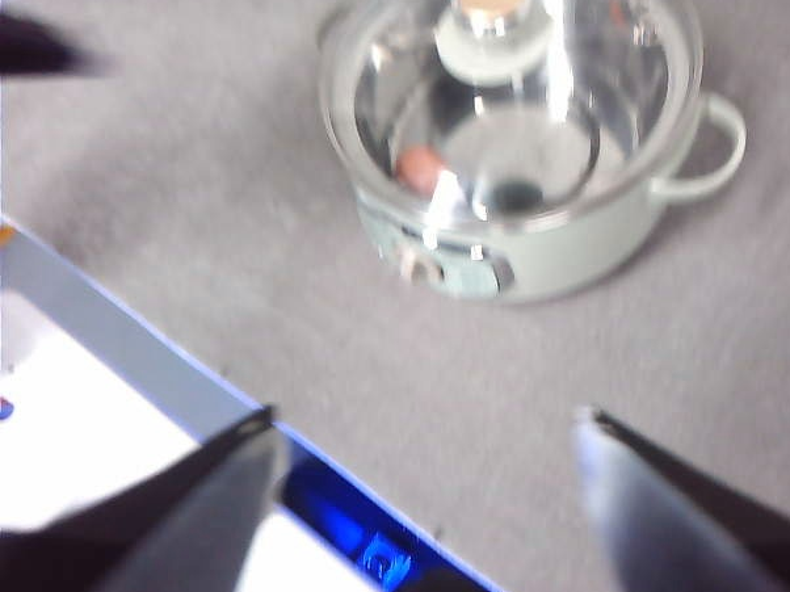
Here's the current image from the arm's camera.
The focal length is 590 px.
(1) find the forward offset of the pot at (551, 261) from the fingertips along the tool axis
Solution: Roughly 0.249 metres ahead of the tips.
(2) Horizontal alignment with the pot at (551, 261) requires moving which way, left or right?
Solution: My answer: right.
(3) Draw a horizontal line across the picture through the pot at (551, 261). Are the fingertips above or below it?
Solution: The fingertips appear below the pot at (551, 261) in the picture.
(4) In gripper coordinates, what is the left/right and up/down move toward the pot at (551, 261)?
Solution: Move 0.079 metres to the right and 0.039 metres down.
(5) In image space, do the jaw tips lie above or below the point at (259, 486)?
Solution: The jaw tips appear above the point at (259, 486) in the camera image.
